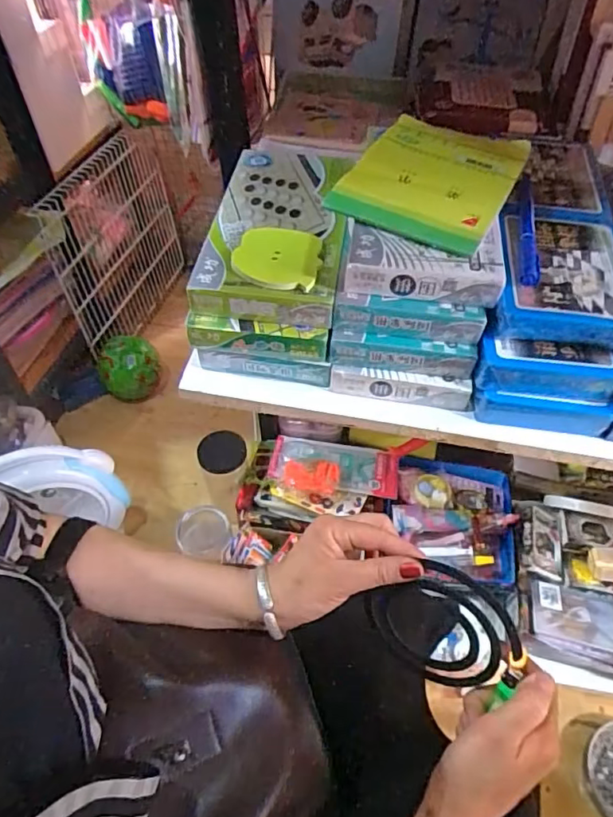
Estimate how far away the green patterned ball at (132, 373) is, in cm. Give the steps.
Edges: (128, 335), (129, 403)
Actual size ~ 15.1 cm
Apparent size = sqrt((129 - 128)**2 + (403 - 335)**2) = 68 px
Focal length ~ 530 px
Distance from the camera = focal length * actual size / apparent size = 530 * 15.1 / 68 = 117.7 cm
